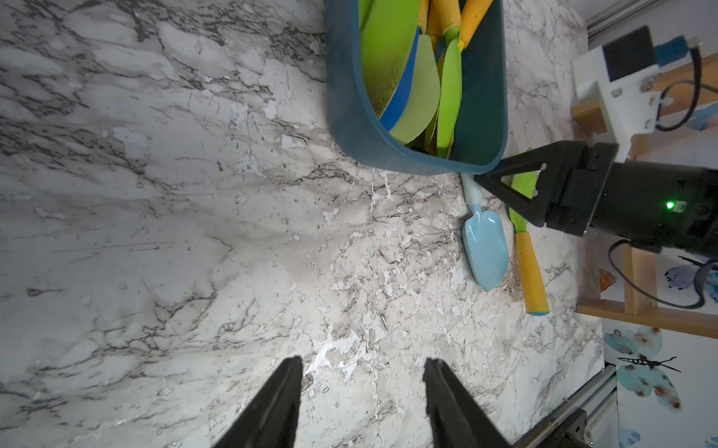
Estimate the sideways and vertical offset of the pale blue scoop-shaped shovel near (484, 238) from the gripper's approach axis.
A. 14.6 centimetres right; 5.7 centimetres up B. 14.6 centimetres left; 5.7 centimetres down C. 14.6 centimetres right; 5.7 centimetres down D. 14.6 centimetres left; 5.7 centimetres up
C.

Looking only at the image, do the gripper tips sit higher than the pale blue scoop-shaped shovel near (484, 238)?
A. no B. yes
A.

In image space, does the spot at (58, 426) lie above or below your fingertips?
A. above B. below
B.

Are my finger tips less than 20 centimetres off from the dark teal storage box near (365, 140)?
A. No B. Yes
B.

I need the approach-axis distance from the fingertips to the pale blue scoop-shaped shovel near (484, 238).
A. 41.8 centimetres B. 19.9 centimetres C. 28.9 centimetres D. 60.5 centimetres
B.

